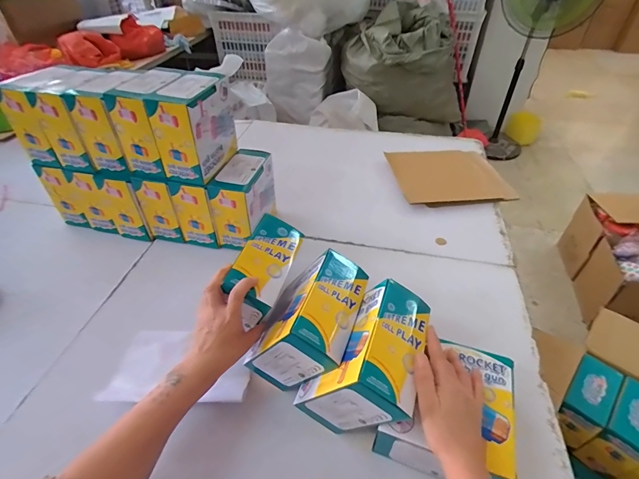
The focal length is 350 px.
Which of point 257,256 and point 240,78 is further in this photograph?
point 240,78

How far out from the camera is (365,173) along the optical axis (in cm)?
100.4

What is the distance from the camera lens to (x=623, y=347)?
2.923 ft

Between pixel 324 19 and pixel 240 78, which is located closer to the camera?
pixel 324 19

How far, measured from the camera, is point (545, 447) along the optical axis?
1.636 ft

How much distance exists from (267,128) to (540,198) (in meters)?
1.810

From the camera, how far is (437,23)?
1.953 metres

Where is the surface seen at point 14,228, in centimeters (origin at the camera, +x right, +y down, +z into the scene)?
(-82.3, -3.0, 95.4)

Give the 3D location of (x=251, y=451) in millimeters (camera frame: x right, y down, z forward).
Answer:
(-99, 308, 514)

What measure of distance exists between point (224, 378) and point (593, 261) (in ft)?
5.393

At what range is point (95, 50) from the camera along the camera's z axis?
5.260 ft

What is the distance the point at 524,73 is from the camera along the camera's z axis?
2.402 m

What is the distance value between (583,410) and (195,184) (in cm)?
94.2

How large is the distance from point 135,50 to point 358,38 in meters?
1.260

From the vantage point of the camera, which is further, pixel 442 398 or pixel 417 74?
pixel 417 74

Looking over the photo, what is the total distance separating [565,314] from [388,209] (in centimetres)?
116.3

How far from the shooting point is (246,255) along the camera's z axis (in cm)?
53.8

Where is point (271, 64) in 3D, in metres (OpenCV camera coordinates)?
(-0.325, -1.176, 2.373)

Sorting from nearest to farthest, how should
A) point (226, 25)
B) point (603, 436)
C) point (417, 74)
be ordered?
point (603, 436)
point (417, 74)
point (226, 25)

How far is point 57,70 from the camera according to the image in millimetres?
714

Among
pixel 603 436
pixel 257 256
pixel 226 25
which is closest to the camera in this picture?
pixel 257 256

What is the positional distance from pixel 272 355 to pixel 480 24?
265.0 centimetres

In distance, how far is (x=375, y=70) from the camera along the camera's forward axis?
2.069 metres
